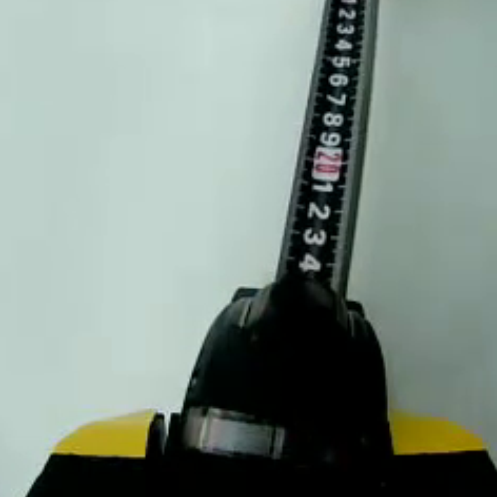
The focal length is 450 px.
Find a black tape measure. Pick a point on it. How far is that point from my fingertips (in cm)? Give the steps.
Where the fingertips would meet: pixel (301, 404), depth ≈ 11.6 cm
Black tape measure: pixel (321, 222), depth ≈ 17.1 cm
Forward = object depth - fingertip depth = 17.1 - 11.6 = 5.5 cm
Right of the fingertips ≈ 0.9 cm
Down from the fingertips ≈ -4.8 cm
Straight-line distance = √(forward² + right² + down²) = √(5.5² + 0.9² + (-4.8)²) = 7.4 cm
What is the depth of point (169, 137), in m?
0.191
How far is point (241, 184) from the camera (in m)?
0.184
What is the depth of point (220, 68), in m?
0.204
